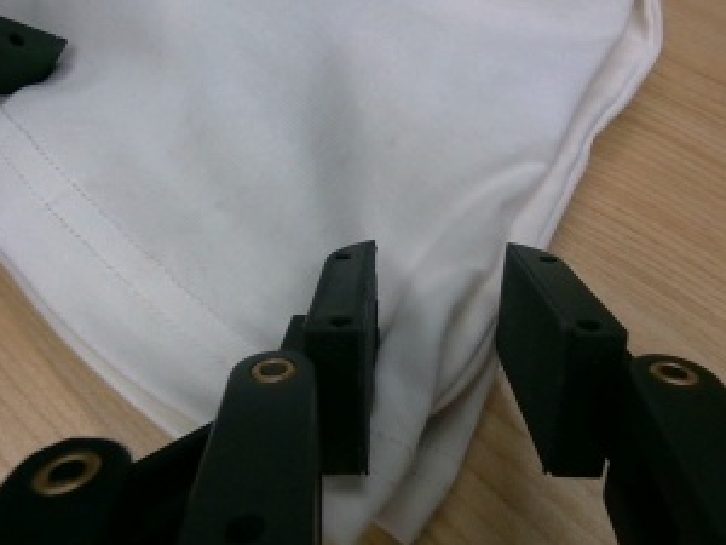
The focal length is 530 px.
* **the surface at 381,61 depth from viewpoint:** 12 centimeters
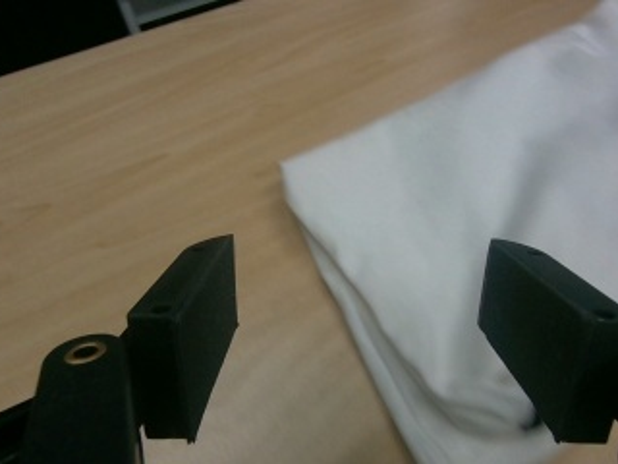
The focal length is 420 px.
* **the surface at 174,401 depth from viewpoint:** 7 centimeters
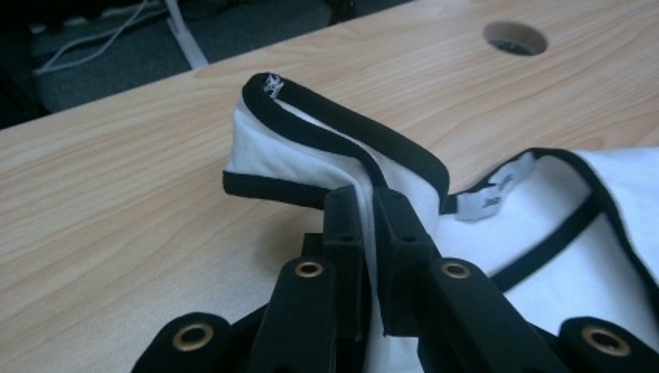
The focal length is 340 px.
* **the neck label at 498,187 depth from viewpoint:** 18 centimeters
